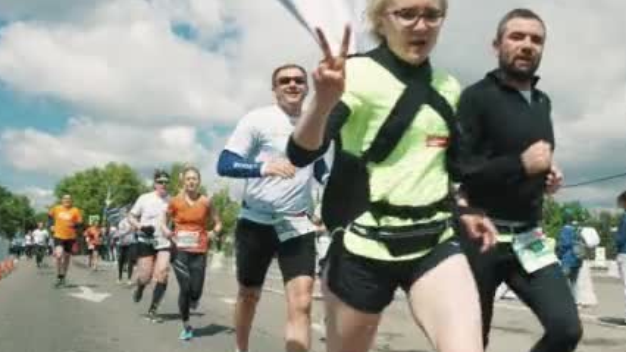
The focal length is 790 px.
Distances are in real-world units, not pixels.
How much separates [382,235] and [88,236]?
2979cm

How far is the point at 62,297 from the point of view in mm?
14614

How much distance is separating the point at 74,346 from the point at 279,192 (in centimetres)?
359

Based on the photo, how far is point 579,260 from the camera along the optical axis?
13.1 meters

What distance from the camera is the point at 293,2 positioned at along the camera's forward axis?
4028 millimetres

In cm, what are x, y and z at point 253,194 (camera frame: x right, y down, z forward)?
(-38, 12, 514)

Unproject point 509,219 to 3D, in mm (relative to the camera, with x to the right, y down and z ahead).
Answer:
(870, 192, 3475)

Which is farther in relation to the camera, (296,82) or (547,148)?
(296,82)

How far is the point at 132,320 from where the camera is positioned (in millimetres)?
10286

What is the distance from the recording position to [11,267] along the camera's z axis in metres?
31.9

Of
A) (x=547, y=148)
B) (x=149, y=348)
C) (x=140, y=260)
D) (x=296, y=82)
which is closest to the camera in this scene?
(x=547, y=148)

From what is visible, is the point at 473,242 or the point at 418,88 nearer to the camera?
the point at 418,88

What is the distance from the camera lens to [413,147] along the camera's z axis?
8.98ft

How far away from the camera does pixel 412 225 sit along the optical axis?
2.70 metres

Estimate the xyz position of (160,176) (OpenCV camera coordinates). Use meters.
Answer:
(-2.33, 0.01, 12.22)

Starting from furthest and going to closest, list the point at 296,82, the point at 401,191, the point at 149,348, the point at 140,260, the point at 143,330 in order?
the point at 140,260 → the point at 143,330 → the point at 149,348 → the point at 296,82 → the point at 401,191

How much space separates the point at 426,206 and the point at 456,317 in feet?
1.37

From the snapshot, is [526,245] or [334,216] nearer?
[334,216]

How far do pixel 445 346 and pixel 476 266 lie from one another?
1.05 metres

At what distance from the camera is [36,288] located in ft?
58.0

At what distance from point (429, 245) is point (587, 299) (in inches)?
506

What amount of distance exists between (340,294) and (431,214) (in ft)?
1.38

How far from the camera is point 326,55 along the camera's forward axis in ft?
7.58
